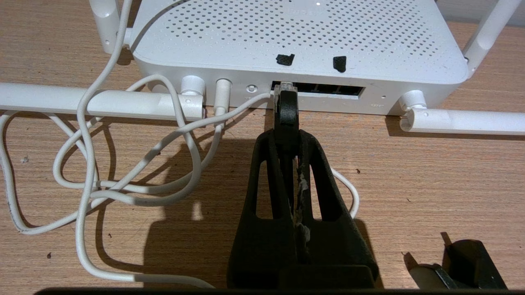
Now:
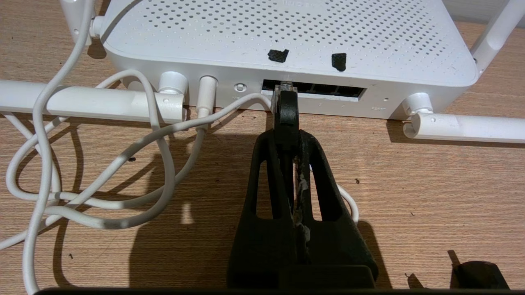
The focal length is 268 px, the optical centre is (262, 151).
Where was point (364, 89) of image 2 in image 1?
[363, 88]
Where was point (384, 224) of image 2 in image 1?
[383, 209]
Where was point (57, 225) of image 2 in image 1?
[97, 209]
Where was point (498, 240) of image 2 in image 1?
[487, 223]
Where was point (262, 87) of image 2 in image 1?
[271, 88]
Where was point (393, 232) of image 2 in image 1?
[391, 216]
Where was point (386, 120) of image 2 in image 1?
[385, 116]
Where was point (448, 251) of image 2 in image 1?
[441, 233]
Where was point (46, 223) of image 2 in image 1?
[92, 206]
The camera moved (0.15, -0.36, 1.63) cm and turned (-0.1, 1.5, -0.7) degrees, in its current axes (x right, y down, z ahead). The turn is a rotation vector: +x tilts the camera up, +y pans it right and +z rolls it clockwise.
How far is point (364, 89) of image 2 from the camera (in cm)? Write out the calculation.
In image 1: (363, 88)
Lens distortion: small
Corrected for the turn = (363, 88) rotated by (0.1, -1.5, 0.7) degrees = (356, 89)
Disparity in x = 356 - 364 = -8 px, too small to triangulate
Depth ≈ 13.8 cm
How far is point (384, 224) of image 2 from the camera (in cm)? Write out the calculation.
In image 1: (383, 209)
Lens distortion: small
Corrected for the turn = (383, 209) rotated by (0.1, -1.5, 0.7) degrees = (374, 209)
Disparity in y = 209 - 224 = -15 px
Pixels from centre = 209 - 151 = 58 px
Depth = (focal length · move down - pixels from centre · move ahead) / disparity = (268 · (-0.36) - 58 · 1.63) / (-15) = (-96.48 - 94.54) / (-15) = -191.02 / (-15) = 12.7 cm
